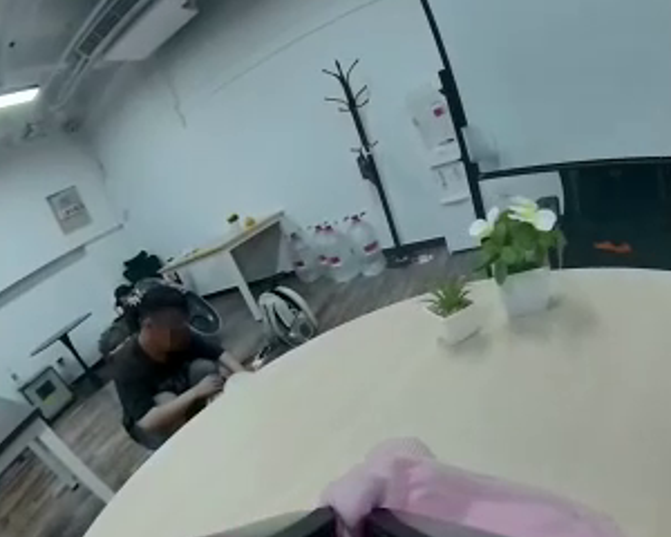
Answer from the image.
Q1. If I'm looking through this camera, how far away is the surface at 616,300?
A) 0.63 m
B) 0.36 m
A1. B

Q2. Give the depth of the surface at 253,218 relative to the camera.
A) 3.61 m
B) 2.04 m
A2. A

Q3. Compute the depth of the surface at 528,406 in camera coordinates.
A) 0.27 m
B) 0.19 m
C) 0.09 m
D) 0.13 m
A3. A

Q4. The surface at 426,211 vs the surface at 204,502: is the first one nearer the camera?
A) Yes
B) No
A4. B

